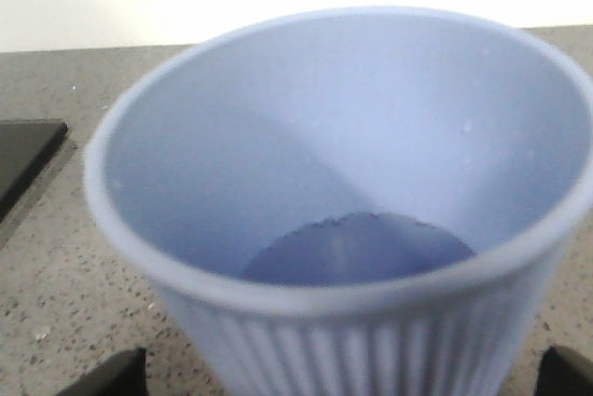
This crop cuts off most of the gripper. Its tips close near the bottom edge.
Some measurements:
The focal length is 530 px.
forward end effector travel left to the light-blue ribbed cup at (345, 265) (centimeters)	3
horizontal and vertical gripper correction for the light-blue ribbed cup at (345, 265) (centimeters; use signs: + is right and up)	0, 2
